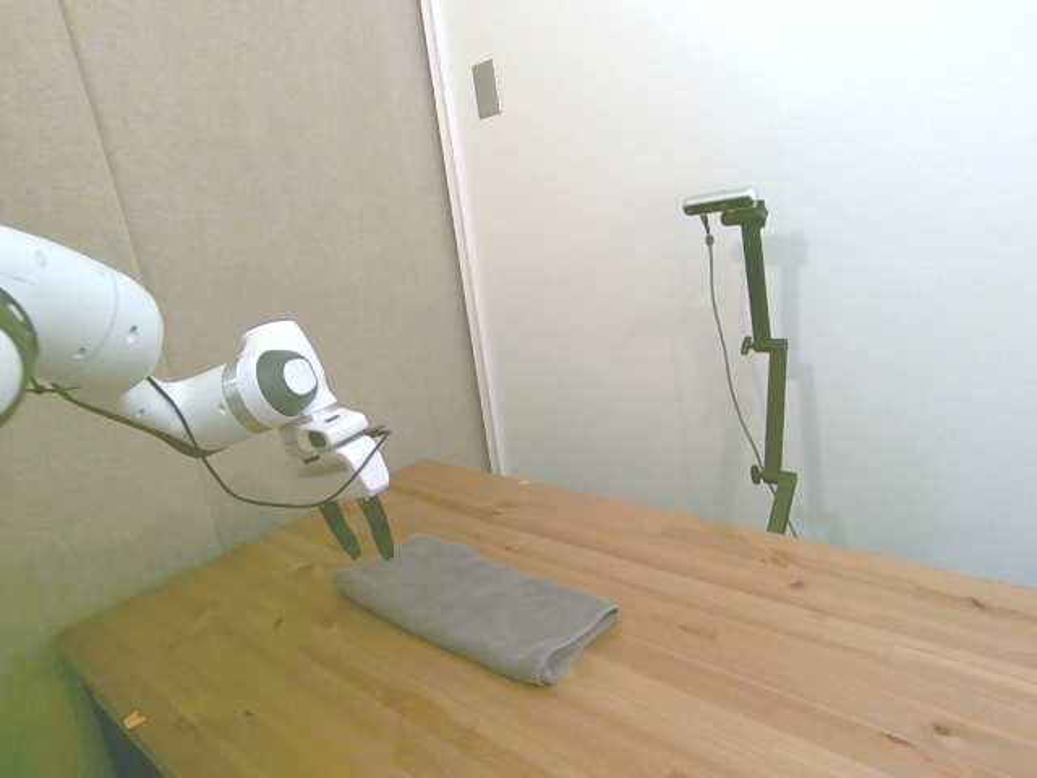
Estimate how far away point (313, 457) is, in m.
0.86
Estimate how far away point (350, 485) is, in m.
0.84
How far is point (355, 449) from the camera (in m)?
0.81
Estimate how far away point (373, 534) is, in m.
0.86
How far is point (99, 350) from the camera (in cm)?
52.9
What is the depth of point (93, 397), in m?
0.60
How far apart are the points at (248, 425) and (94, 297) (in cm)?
26.3
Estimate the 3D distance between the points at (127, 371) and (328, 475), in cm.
34.3
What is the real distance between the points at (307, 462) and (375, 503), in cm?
10.7
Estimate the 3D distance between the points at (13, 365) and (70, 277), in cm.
11.7
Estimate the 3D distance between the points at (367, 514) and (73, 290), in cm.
45.4
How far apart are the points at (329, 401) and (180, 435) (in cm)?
18.3
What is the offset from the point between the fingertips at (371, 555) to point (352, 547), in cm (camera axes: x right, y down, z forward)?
-3.4, -0.6, 2.4
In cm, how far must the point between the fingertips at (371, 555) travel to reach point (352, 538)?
4.6
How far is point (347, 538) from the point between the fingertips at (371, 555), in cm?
4.8
